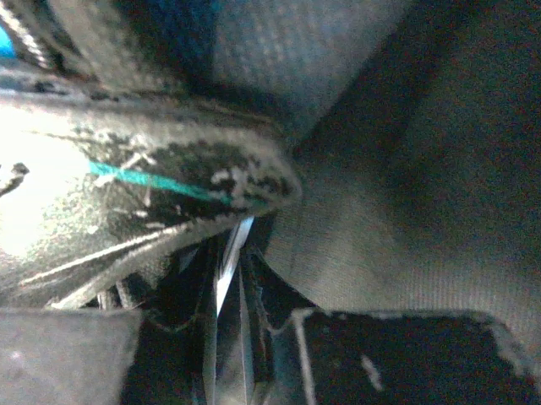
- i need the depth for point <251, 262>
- 4.4 inches.
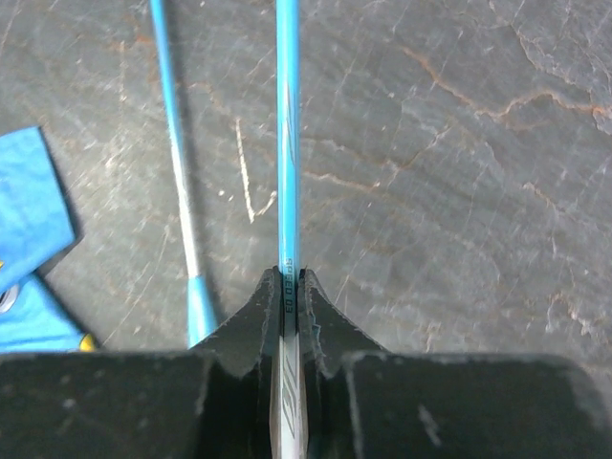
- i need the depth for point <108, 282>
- 10.9 inches.
